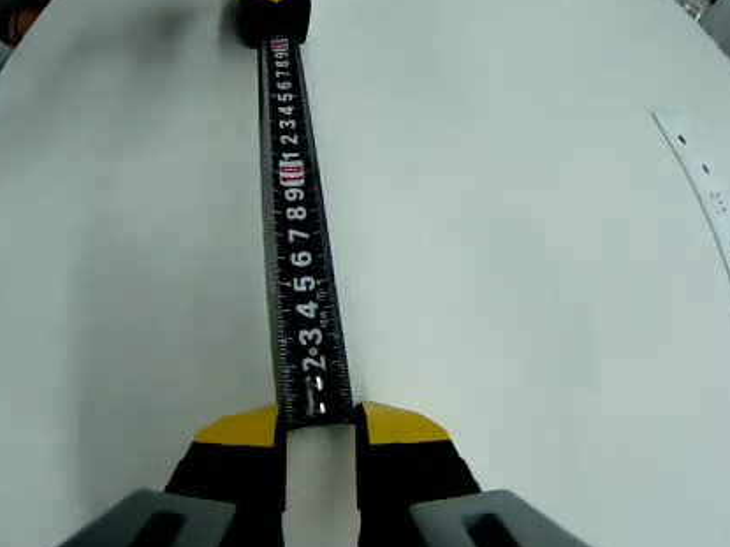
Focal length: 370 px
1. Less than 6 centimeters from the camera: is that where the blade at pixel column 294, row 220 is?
No.
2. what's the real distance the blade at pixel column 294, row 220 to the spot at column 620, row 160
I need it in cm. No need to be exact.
21 centimeters.
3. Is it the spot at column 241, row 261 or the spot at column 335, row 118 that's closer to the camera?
The spot at column 241, row 261.
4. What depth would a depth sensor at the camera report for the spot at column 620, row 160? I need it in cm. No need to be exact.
20 centimeters.
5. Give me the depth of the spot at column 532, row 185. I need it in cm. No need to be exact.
18 centimeters.
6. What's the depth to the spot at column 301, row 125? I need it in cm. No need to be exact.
16 centimeters.
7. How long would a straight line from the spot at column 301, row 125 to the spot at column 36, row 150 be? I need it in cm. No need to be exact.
18 centimeters.
